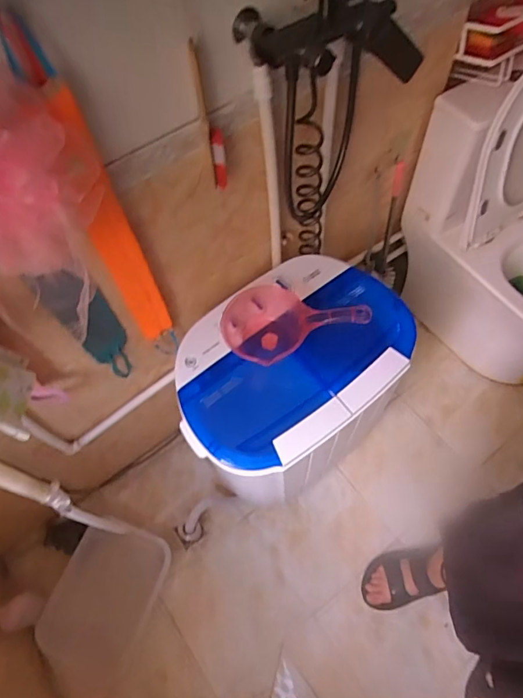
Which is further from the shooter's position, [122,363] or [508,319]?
[508,319]

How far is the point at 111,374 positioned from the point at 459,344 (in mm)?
954

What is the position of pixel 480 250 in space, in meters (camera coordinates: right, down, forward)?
(0.534, -0.238, 1.104)

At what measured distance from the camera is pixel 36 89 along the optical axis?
0.470 meters

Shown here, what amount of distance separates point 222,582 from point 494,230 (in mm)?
1102

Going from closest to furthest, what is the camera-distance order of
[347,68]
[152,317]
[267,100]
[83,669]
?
[267,100] < [347,68] < [152,317] < [83,669]

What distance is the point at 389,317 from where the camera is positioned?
884mm

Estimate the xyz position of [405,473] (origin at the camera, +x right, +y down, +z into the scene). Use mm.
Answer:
(386, 333, 1218)

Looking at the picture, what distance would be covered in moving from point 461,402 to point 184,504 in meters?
0.835

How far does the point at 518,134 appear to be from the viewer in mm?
911

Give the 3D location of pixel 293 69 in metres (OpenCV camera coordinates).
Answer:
(0.039, -0.342, 0.556)

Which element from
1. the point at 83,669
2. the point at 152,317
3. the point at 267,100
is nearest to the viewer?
the point at 267,100

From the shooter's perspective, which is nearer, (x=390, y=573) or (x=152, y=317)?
(x=152, y=317)

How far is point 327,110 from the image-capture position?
2.309ft

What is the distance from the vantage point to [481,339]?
1.197 meters

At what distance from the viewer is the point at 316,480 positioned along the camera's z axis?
4.073 feet

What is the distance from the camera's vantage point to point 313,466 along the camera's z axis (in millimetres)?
1228

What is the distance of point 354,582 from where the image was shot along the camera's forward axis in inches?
44.84

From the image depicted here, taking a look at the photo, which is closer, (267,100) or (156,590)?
(267,100)

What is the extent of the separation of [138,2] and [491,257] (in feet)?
3.085

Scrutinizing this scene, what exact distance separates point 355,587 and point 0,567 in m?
0.927

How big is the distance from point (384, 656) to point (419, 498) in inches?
14.96

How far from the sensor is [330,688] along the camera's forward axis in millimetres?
1081
